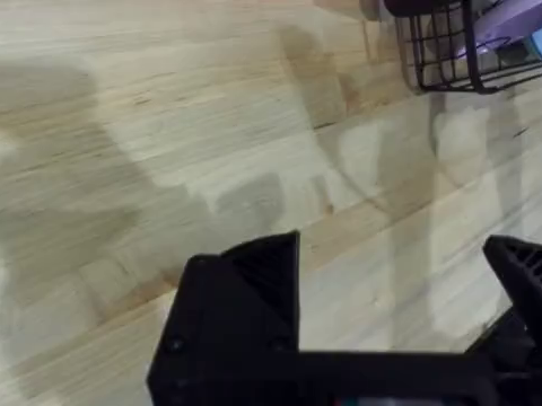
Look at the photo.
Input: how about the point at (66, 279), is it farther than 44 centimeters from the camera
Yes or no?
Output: no
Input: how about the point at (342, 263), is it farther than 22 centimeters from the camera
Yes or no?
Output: yes
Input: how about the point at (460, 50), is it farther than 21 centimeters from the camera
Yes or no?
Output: yes
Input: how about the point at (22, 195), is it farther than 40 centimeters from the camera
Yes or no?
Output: no
